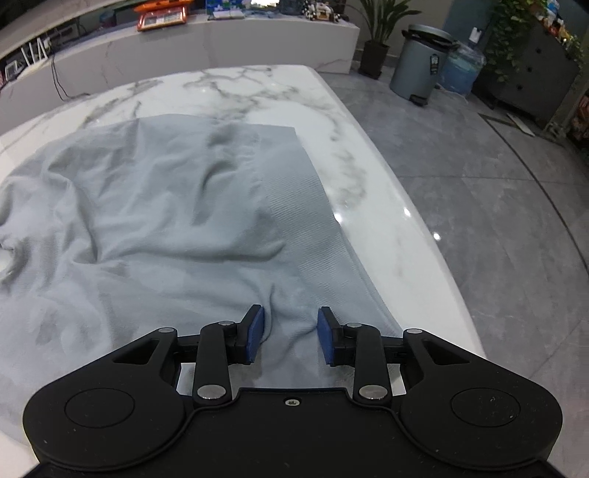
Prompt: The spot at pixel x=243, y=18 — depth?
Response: Approximately 96.6 centimetres.

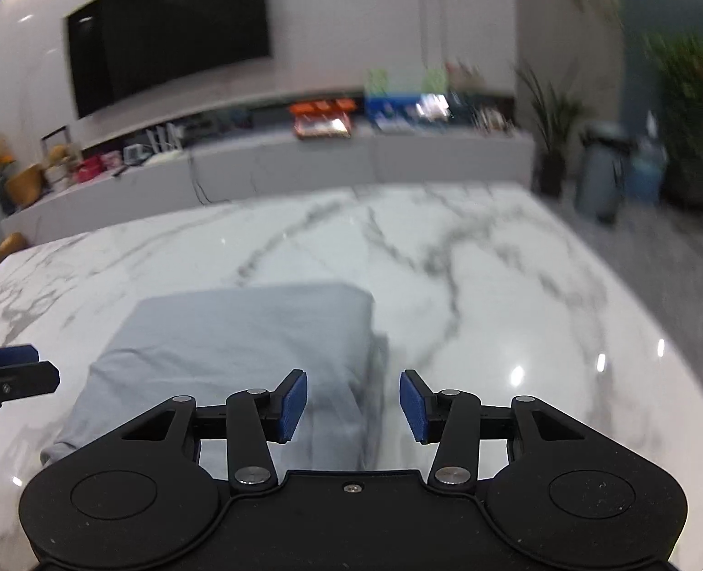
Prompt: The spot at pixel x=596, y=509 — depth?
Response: Approximately 3.6 centimetres.

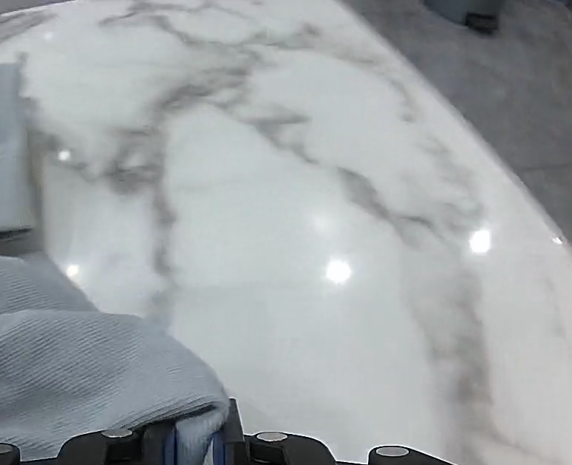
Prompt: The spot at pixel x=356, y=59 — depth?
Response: Approximately 38.7 centimetres.

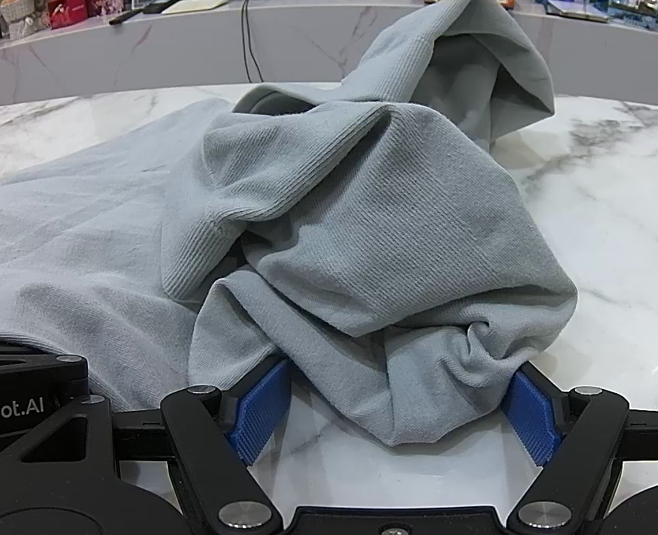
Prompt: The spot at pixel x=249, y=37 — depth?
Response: Approximately 138.8 centimetres.

